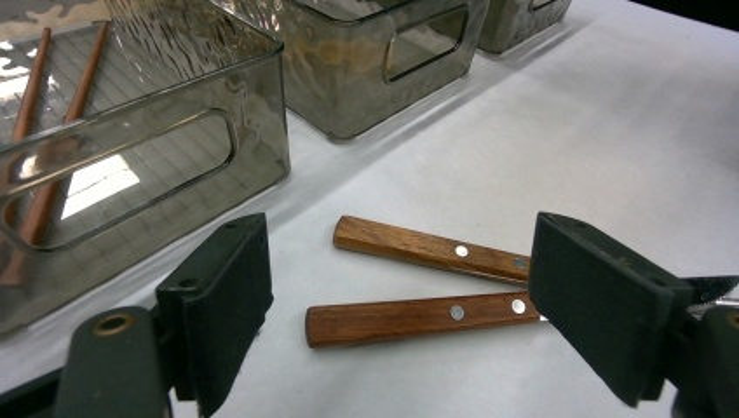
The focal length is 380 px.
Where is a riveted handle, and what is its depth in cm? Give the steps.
Location: (368, 237)
Edge pixels: (429, 266), (436, 235)
Size in pixels = √((436 − 429)² + (266 − 235)²) = 32 px
True size ≈ 1.5 cm
Distance from the camera = focal length × true size ÷ size in pixels = 380 × 1.5 ÷ 32 = 17.8 cm
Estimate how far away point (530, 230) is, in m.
0.21
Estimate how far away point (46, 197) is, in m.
0.19
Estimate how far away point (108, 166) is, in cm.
20.8
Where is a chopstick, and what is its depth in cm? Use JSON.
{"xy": [37, 220], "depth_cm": 17.6}
